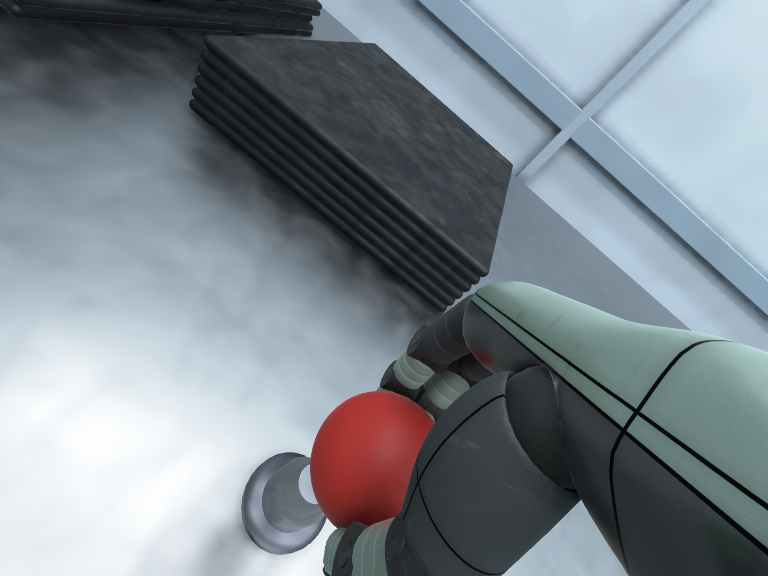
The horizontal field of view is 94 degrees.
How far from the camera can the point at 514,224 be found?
1.00 meters

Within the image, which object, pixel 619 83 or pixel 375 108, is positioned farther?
pixel 619 83

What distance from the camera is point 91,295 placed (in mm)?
299

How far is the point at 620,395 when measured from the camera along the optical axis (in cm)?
6.7

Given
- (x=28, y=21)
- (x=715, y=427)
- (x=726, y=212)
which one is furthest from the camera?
(x=726, y=212)

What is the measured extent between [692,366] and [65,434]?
0.33 meters

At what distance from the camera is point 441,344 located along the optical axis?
0.572 feet

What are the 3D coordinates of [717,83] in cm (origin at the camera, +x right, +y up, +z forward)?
(99.1, 60.8, 107.3)

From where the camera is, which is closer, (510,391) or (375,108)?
(510,391)

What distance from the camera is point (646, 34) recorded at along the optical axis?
1.07 metres

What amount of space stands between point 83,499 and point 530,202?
4.249 ft

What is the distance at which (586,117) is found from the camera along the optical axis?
3.919 ft

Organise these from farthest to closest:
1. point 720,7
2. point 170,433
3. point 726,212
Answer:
point 726,212
point 720,7
point 170,433

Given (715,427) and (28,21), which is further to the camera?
(28,21)

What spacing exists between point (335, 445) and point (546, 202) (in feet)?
4.80

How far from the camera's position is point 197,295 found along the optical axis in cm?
35.1

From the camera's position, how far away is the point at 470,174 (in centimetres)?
70.2

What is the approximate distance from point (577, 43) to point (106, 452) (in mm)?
1481

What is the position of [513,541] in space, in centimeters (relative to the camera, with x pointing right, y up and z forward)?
(3.0, -5.9, 8.4)

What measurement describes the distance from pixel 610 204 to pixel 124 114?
1.46 m

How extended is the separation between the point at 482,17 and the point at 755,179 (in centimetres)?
102.1

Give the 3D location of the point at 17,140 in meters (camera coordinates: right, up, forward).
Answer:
(-0.350, 0.141, 0.345)

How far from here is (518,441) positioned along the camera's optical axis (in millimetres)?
82
